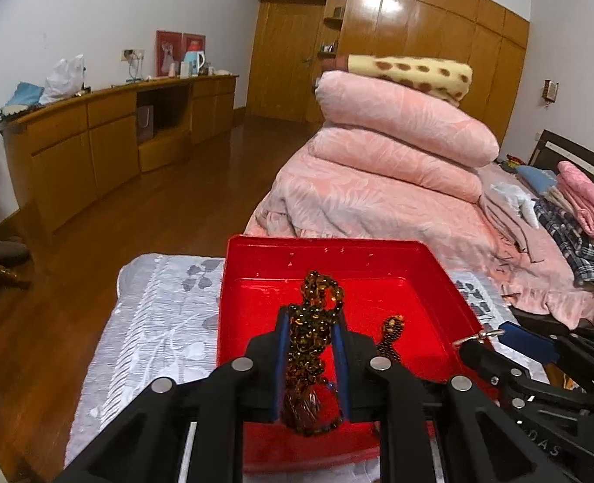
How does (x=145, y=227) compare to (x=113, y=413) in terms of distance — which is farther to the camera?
(x=145, y=227)

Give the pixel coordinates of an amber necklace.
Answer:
[312, 340]

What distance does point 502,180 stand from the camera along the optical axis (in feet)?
4.084

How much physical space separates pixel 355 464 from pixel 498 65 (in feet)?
12.229

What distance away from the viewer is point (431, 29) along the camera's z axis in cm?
201.1

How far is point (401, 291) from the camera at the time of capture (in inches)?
13.36

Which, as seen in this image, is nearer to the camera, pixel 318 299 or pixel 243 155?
pixel 318 299

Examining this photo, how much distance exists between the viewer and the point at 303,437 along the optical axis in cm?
17.9

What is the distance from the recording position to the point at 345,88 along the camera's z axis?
707 mm

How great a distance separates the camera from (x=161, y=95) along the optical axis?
1.603 metres

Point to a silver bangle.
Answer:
(480, 335)

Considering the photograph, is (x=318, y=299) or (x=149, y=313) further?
(x=149, y=313)

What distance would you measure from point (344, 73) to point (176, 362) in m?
0.861

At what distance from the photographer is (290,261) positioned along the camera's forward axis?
1.030ft

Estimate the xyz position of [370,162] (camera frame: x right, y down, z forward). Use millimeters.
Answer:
(231, -251, 799)

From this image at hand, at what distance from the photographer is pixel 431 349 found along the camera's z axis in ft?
0.871

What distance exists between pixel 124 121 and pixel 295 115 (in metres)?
2.636

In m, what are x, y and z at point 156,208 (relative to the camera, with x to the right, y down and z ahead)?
(-0.762, -0.180, 1.298)

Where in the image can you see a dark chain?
(391, 333)

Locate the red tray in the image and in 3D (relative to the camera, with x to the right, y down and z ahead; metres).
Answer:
(258, 296), at (-0.045, 0.064, 0.306)

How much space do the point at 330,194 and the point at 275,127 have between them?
8.746ft
